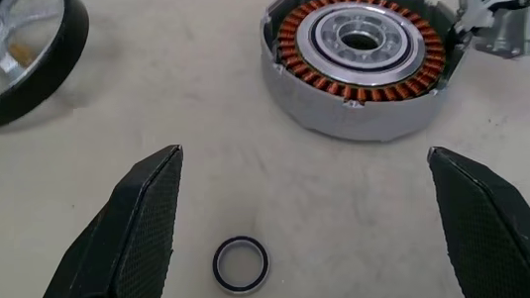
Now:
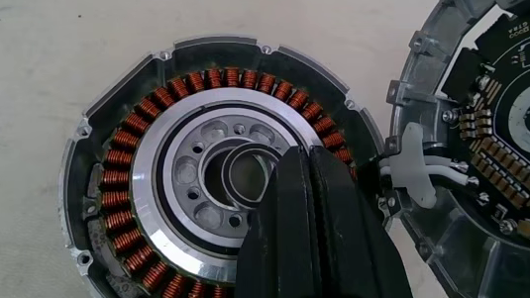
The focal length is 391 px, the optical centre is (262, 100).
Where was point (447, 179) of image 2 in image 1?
[499, 3]
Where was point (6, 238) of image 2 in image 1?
[219, 95]
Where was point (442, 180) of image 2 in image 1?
[496, 6]
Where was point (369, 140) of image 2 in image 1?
[445, 20]
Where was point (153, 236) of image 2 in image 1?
[315, 65]
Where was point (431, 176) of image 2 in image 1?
[489, 8]
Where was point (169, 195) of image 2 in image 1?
[322, 46]
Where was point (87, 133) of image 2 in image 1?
[268, 20]
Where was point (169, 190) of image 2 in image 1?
[321, 44]
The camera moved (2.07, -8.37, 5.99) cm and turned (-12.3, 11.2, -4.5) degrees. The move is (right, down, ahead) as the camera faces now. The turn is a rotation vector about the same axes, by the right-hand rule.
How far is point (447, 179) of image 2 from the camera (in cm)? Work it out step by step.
In image 1: (499, 3)
Lens distortion: small
Corrected for the turn = (499, 3) rotated by (12.3, -11.2, 4.5) degrees = (426, -62)
Parallax in y = -62 − 179 = -241 px
Pixels from centre = -62 − 100 = -162 px
Depth = (focal length × move down − pixels from centre × move ahead) / parallax = (391 × (-8.37) − (-162) × 5.99) / (-241) = (-3272.67 − (-970.38)) / (-241) = -2302.29 / (-241) = 9.6 cm
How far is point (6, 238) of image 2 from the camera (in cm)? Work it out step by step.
In image 1: (219, 95)
Lens distortion: small
Corrected for the turn = (219, 95) rotated by (12.3, -11.2, 4.5) degrees = (140, 0)
Parallax in y = 0 − 238 = -238 px
Pixels from centre = 0 − 100 = -100 px
Depth = (focal length × move down − pixels from centre × move ahead) / parallax = (391 × (-8.37) − (-100) × 5.99) / (-238) = (-3272.67 − (-599)) / (-238) = -2673.67 / (-238) = 11.2 cm
